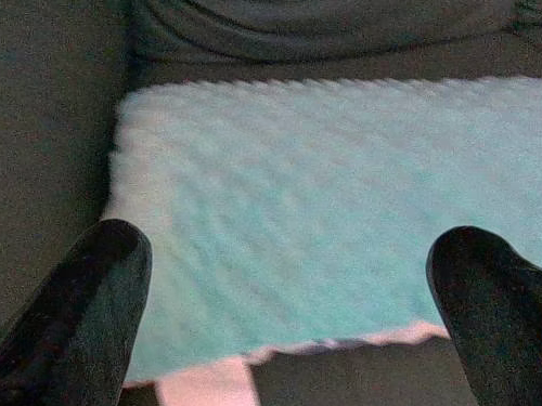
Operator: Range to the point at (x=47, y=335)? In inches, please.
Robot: 2.4 in
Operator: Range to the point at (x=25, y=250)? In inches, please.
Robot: 9.0 in
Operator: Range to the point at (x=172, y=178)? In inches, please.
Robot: 9.3 in
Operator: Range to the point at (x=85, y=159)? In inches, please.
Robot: 11.8 in
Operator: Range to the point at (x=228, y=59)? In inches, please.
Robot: 19.0 in
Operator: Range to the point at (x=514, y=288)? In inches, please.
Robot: 2.9 in
